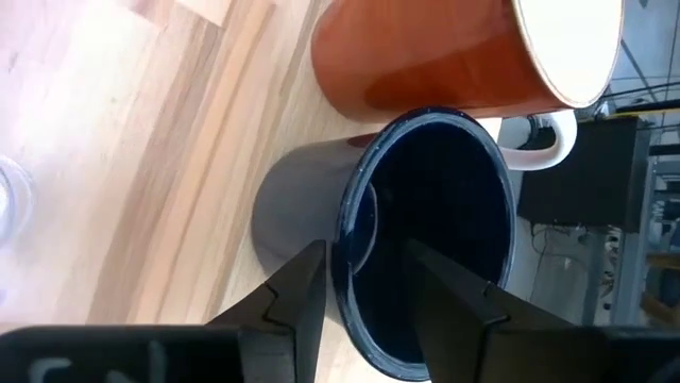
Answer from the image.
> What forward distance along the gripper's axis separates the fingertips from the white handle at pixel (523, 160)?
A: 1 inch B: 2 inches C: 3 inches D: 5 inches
C: 3 inches
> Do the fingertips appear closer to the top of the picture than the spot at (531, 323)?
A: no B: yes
B: yes
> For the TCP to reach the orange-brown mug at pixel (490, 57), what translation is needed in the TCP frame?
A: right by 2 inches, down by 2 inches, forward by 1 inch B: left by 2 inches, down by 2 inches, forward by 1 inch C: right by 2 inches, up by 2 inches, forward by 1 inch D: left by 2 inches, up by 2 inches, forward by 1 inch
C: right by 2 inches, up by 2 inches, forward by 1 inch
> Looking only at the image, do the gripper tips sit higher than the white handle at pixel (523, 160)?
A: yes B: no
B: no
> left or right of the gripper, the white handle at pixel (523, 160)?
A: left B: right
B: right
